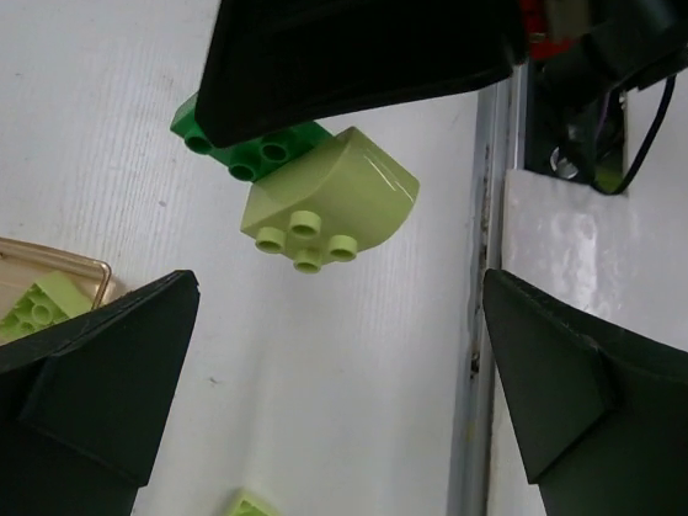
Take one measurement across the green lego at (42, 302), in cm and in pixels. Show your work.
Real size ≈ 4.4 cm
Endpoints: (4, 317), (77, 289)
Size in the image = sqrt((77 - 4)^2 + (317 - 289)^2) = 78 px
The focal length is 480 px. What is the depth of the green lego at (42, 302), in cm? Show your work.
Depth = focal length * real size / size in the image = 480 * 4.4 / 78 = 27.1 cm
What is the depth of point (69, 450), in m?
0.086
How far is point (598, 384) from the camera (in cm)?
7.8
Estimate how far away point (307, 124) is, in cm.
13.7
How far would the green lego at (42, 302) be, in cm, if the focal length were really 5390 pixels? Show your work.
Depth = focal length * real size / size in the image = 5390 * 4.4 / 78 = 304.1 cm
